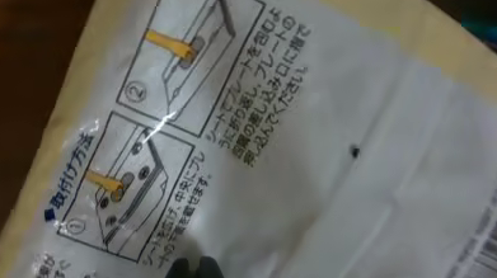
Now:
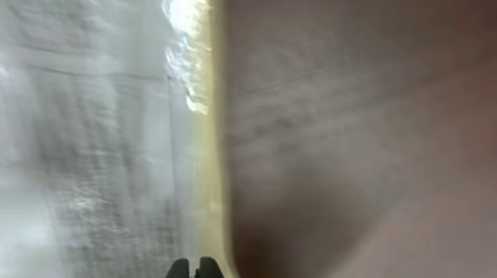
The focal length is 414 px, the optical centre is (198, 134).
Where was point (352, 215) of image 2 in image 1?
out of view
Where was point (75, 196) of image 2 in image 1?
out of view
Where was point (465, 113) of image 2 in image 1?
out of view
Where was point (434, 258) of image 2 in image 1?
out of view
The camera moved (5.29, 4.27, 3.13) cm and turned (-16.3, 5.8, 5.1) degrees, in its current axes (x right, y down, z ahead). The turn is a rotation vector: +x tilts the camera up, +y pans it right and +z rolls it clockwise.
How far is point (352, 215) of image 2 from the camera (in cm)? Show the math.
In image 1: out of view, so can't triangulate
Estimated depth ≈ 20.8 cm
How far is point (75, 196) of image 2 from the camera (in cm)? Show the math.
In image 1: out of view, so can't triangulate
Estimated depth ≈ 14.7 cm
